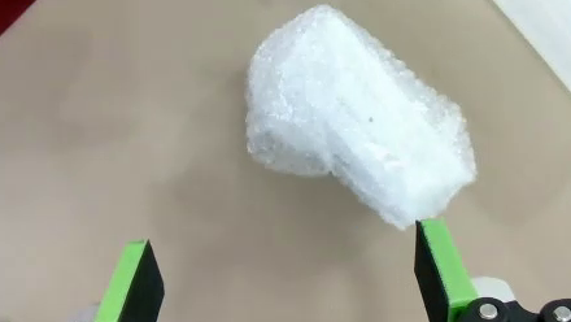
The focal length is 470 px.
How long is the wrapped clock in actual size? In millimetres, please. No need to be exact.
148 mm
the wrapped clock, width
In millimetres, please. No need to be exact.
86 mm
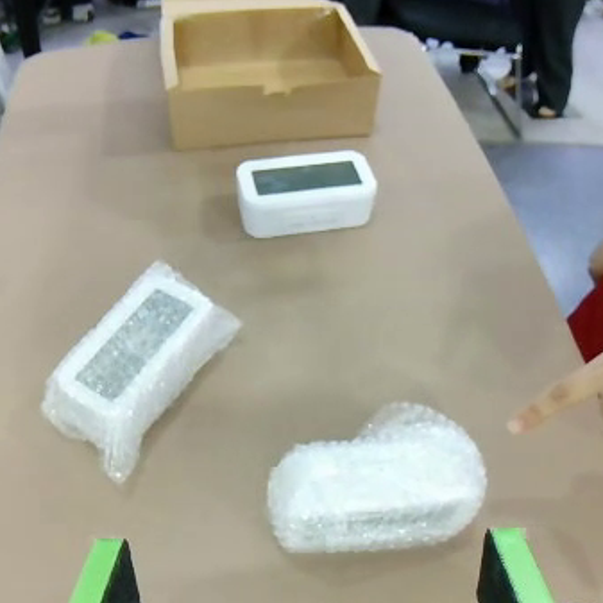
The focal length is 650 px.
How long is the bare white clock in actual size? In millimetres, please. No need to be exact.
139 mm
